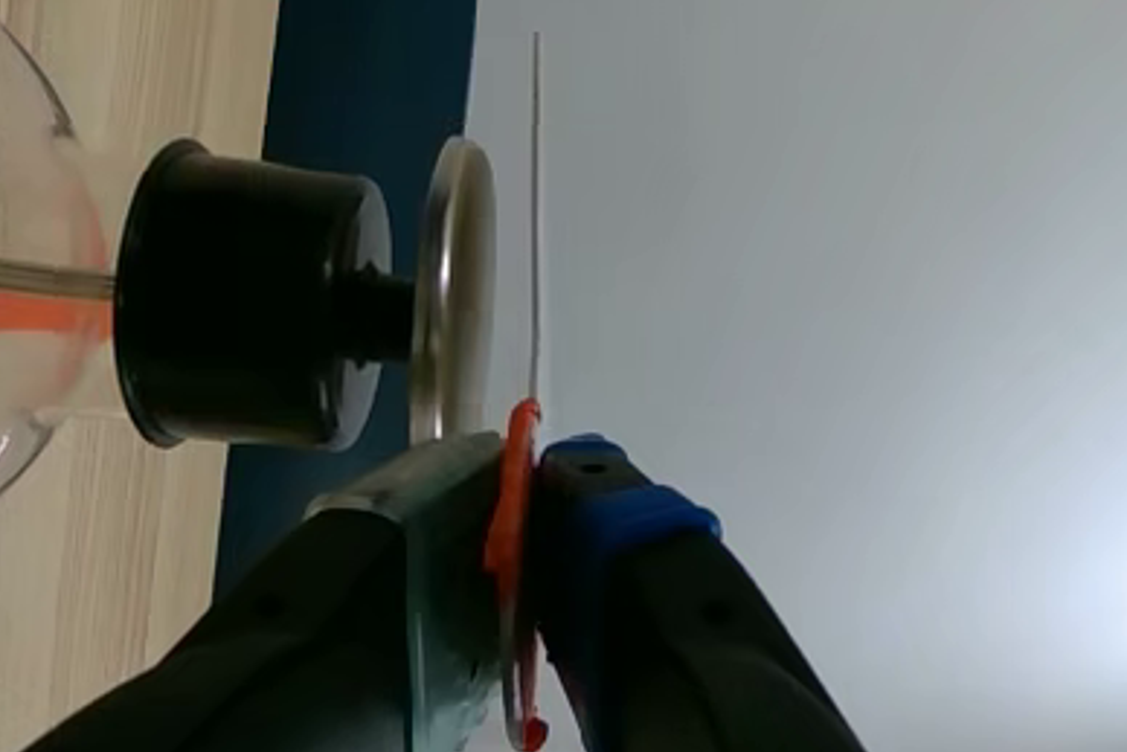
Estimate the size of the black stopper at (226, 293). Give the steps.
Real size: about 3.4 cm
Opposite edges: (117, 292), (413, 297)
Size in pixels = sqrt((413 - 117)^2 + (297 - 292)^2) = 296 px
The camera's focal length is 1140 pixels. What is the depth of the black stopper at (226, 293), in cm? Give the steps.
Depth = focal length * real size / size in pixels = 1140 * 3.4 / 296 = 13.1 cm
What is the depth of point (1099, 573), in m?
1.702
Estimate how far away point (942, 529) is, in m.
1.649
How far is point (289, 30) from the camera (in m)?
0.540
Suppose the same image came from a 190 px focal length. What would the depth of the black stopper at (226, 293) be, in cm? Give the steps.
Depth = focal length * real size / size in pixels = 190 * 3.4 / 296 = 2.2 cm
